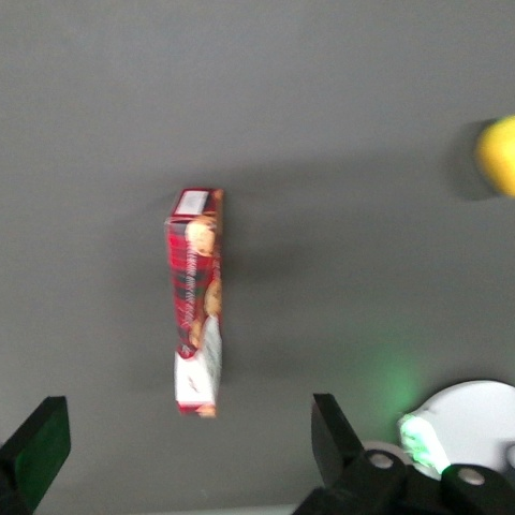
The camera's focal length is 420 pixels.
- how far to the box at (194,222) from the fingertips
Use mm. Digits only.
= 217
